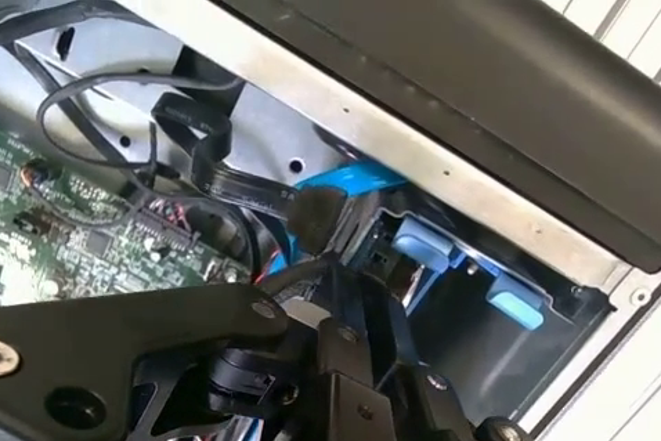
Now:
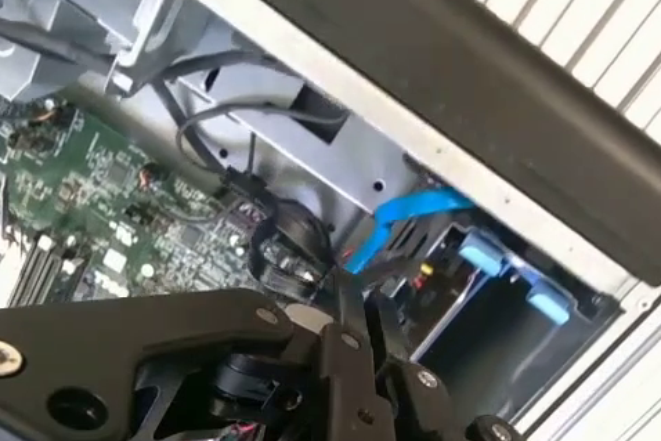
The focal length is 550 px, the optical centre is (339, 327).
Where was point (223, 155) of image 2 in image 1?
[124, 144]
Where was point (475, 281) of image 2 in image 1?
[420, 280]
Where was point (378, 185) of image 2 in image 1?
[295, 165]
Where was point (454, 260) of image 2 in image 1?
[389, 256]
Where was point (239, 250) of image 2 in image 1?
[155, 256]
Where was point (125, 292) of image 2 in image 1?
hidden
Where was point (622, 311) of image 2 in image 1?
[613, 308]
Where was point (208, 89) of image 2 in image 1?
[63, 57]
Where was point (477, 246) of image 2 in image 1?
[417, 236]
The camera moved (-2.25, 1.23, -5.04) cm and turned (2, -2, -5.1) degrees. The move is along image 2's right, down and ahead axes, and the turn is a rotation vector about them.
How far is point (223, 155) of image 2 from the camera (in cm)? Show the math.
In image 1: (124, 144)
Lens distortion: small
Without the rotation = (124, 144) rotated by (-2, 2, 5.1) degrees = (164, 150)
Disparity in x = 164 - 223 = -59 px
Pixels from centre = 164 - 339 = -175 px
Depth = (focal length * move right - pixels from centre * move ahead) / disparity = (550 * (-2.25) - (-175) * (-5.04)) / (-59) = (-1237.5 - 882) / (-59) = -2119.5 / (-59) = 35.9 cm
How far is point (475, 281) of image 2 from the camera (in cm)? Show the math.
In image 1: (420, 280)
Lens distortion: small
Without the rotation = (420, 280) rotated by (-2, 2, 5.1) degrees = (443, 307)
Disparity in x = 443 - 475 = -32 px
Pixels from centre = 443 - 339 = 104 px
Depth = (focal length * move right - pixels from centre * move ahead) / disparity = (550 * (-2.25) - 104 * (-5.04)) / (-32) = (-1237.5 - (-524.16)) / (-32) = -713.34 / (-32) = 22.3 cm
